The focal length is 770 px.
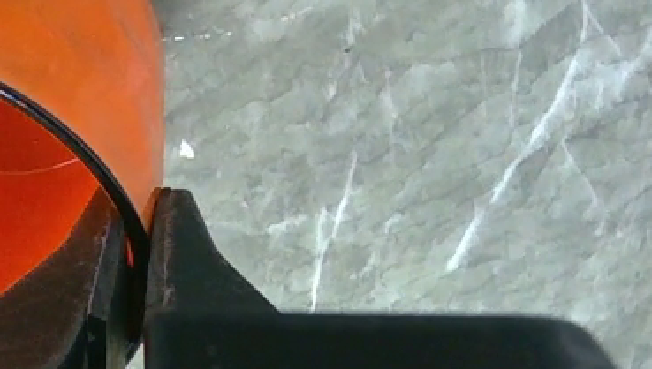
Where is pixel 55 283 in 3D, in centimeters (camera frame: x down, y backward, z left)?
(1.2, -9.1, 3.3)

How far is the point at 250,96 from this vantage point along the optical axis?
0.227 metres

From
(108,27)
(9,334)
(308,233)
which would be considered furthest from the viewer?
(308,233)

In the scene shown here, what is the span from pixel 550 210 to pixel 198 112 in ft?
0.388

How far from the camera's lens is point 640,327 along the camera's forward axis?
0.299 meters

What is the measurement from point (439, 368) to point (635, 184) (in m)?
0.245

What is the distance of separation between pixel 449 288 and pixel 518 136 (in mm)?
61

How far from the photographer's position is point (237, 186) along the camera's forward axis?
0.799 ft

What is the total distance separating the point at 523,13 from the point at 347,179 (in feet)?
0.233

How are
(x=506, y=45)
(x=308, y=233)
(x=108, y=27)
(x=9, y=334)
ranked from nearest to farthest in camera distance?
1. (x=9, y=334)
2. (x=108, y=27)
3. (x=506, y=45)
4. (x=308, y=233)

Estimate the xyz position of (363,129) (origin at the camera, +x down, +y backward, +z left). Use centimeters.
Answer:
(-1.7, -23.8, -1.0)

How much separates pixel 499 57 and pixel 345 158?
0.054 meters

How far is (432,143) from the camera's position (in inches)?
9.62

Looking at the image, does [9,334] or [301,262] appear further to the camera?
[301,262]

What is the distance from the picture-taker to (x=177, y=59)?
216mm

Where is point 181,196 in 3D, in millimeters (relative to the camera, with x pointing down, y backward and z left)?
(2, -131, 25)

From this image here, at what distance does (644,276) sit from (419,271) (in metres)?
0.076

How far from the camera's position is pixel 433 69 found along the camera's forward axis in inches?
9.07

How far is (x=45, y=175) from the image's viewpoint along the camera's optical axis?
0.613 ft

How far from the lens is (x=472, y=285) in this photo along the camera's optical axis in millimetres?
278

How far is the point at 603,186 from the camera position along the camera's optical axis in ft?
0.860

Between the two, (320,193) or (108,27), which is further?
(320,193)
